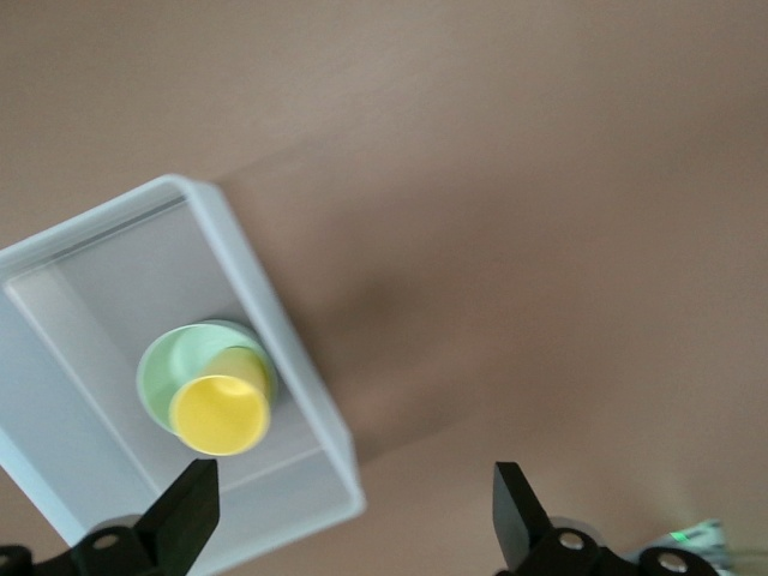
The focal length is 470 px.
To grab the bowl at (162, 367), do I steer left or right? left
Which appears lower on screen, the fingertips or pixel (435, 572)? pixel (435, 572)
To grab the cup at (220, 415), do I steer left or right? left
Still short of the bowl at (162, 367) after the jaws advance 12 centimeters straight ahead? yes
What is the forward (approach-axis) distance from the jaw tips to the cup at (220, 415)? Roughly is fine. 0.24 meters
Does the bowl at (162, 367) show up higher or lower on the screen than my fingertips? higher
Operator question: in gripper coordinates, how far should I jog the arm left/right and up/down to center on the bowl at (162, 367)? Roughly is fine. 0.21 meters left / 0.03 meters down
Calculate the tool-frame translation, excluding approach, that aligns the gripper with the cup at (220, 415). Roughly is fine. 0.14 meters left / 0.07 meters down
